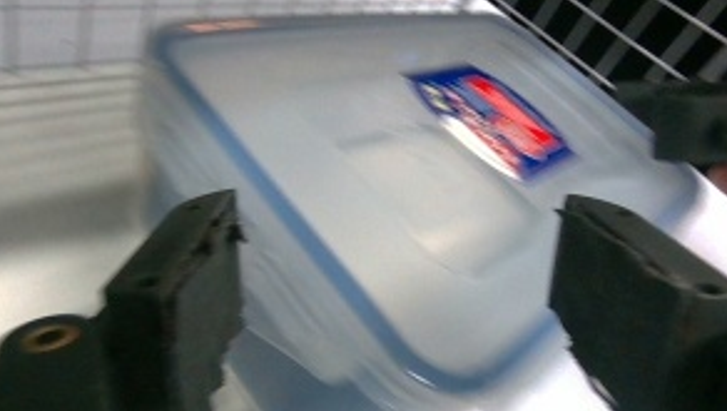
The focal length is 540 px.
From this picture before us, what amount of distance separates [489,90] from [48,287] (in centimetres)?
15.7

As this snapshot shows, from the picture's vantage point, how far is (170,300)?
6.5 cm

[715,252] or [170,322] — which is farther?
[715,252]

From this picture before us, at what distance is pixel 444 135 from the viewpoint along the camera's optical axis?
16.7 cm

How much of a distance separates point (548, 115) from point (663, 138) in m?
0.042

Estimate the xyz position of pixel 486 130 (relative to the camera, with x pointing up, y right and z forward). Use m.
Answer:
(0.024, 0.040, 0.178)

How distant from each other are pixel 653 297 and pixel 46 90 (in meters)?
0.215

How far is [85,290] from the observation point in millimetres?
156

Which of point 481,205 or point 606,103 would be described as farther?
point 606,103

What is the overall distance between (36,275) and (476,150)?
135 mm

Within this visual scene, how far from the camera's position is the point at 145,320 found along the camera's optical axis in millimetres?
65

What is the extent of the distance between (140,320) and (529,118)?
0.161 meters

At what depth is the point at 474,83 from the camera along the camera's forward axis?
19.7 cm

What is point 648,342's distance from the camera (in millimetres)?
76

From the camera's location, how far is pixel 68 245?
16.3cm

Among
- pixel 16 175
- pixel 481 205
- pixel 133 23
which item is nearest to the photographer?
pixel 481 205

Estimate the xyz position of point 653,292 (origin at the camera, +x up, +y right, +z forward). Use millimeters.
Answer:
(-12, 40, 75)

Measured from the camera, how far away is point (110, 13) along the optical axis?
10.44 inches

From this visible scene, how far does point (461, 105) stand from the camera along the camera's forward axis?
18.3cm

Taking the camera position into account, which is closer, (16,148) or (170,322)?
(170,322)

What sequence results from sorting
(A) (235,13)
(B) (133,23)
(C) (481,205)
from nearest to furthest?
(C) (481,205) → (B) (133,23) → (A) (235,13)

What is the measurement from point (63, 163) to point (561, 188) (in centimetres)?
16.7

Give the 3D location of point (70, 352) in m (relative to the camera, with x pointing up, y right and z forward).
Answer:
(-0.017, -0.033, 0.060)
